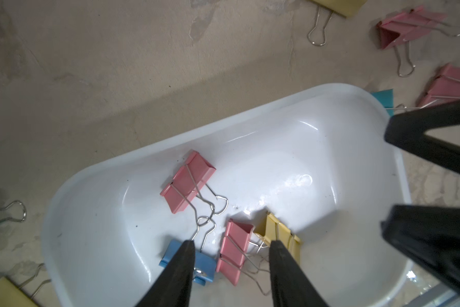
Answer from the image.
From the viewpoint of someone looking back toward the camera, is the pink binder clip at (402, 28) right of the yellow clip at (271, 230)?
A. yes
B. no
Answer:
B
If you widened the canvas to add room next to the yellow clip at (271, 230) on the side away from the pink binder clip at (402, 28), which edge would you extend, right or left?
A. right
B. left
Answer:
B
